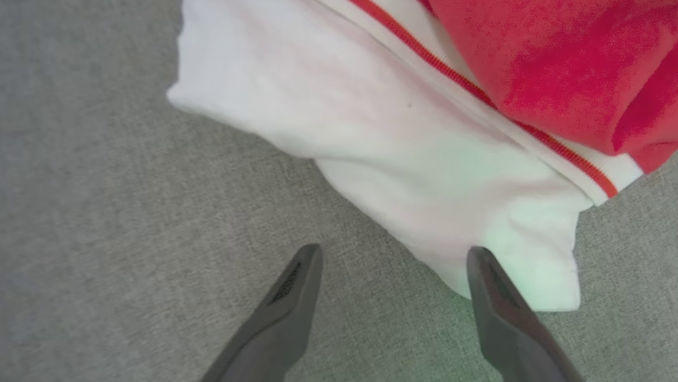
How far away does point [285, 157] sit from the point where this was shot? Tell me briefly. Point [285, 157] appears at a camera distance of 12.0 centimeters.
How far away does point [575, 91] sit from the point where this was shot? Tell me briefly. Point [575, 91] appears at a camera distance of 8.6 centimeters.
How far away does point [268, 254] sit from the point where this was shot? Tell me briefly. Point [268, 254] appears at a camera distance of 11.8 centimeters.
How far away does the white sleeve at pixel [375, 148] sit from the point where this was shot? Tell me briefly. The white sleeve at pixel [375, 148] appears at a camera distance of 10.1 centimeters.
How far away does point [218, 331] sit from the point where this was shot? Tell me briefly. Point [218, 331] appears at a camera distance of 11.6 centimeters.
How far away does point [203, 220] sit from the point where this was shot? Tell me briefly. Point [203, 220] appears at a camera distance of 11.8 centimeters.
